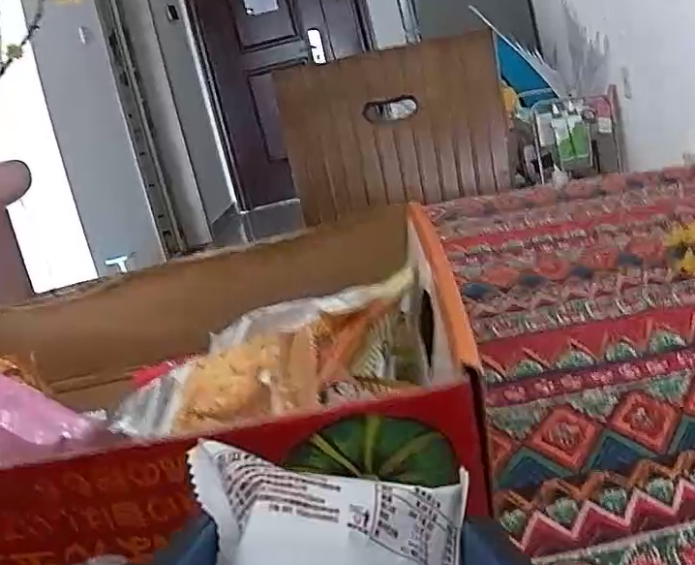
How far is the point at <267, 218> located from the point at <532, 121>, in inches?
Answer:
Roughly 111.4 inches.
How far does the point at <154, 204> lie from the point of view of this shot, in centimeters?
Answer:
Looks like 362.1 centimeters.
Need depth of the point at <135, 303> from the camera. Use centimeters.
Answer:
Close to 43.5 centimeters.
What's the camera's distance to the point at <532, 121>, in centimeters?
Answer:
It's roughly 187.5 centimeters from the lens.
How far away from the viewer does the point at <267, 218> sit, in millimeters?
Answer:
4522 millimeters, roughly.
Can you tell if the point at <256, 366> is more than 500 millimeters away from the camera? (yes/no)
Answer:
No
